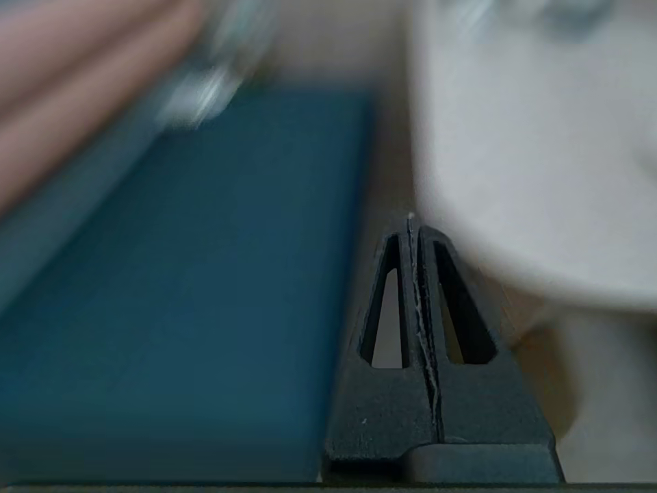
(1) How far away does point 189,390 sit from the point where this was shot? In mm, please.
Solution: 568 mm
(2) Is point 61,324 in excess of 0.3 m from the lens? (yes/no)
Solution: yes
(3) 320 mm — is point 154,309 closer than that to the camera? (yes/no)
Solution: no
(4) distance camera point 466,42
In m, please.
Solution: 0.814 m
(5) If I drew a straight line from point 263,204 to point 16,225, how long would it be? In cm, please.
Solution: 38.0 cm
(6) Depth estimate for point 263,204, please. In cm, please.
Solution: 87.0 cm
